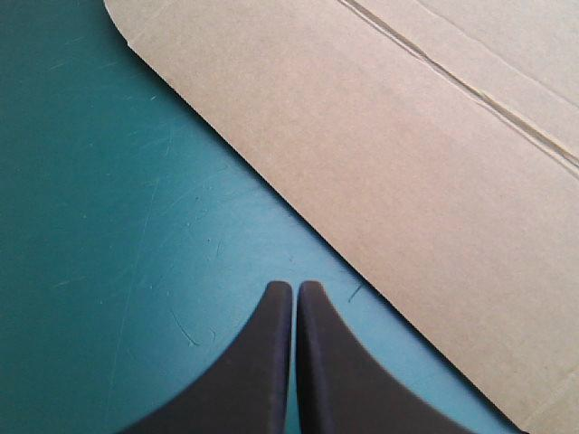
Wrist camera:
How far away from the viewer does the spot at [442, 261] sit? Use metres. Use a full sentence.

From the lens, the spot at [442, 261] is about 0.217 m away.

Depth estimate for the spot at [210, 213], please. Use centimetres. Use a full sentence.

Relative to the camera, the spot at [210, 213] sits at a depth of 23.1 cm.

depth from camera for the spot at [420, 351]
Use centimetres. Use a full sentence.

The spot at [420, 351] is at a depth of 20.2 cm.

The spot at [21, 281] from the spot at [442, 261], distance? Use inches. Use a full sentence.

The estimated distance from the spot at [442, 261] to the spot at [21, 281] is 8.1 in.

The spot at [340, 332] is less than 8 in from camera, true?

Yes.

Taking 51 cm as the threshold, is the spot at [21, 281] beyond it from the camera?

No.

